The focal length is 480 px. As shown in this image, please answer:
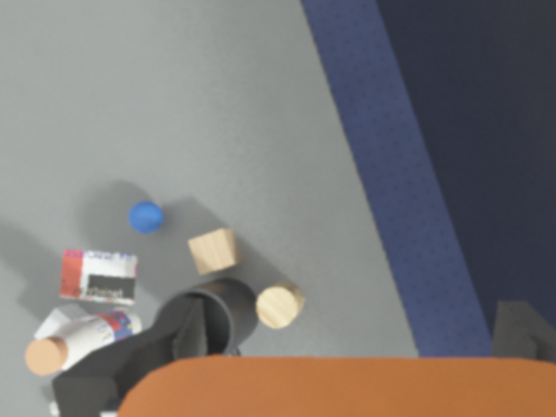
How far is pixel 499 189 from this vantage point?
0.728 meters

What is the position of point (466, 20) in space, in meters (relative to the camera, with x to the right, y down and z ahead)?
(0.258, -0.256, 0.642)

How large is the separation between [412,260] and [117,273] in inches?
34.16

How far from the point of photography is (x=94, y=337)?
0.453 m

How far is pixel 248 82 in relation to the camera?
1.747 ft

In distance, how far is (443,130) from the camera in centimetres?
97.8

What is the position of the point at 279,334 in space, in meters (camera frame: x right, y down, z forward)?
(0.002, 0.135, 0.511)

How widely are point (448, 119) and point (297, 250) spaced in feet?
1.796

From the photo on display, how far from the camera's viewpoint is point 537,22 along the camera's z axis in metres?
0.450

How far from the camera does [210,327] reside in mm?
521

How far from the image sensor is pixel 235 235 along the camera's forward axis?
0.526 metres

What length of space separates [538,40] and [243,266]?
1.244 feet

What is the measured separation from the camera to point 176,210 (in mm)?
539
